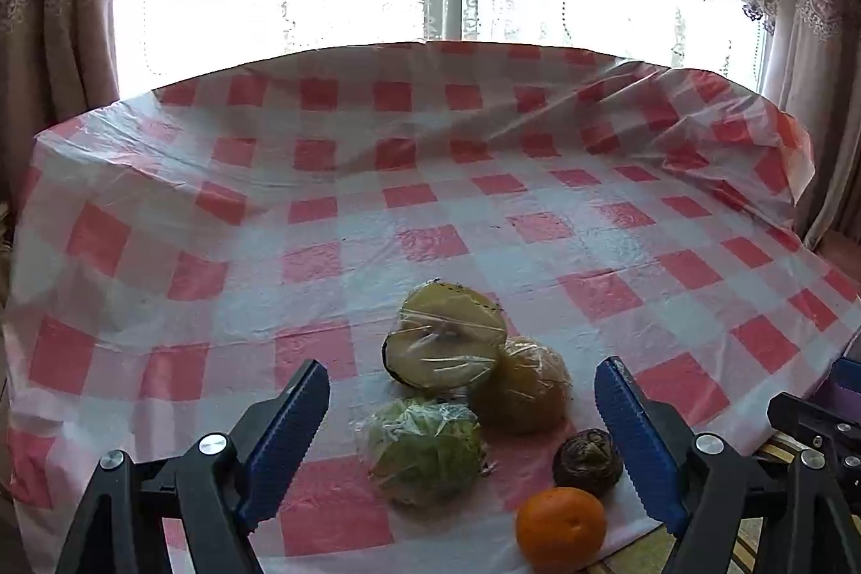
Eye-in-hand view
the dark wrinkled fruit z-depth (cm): 17.0
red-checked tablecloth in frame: YES
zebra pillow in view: NO
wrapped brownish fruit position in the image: (525,387)
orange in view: YES
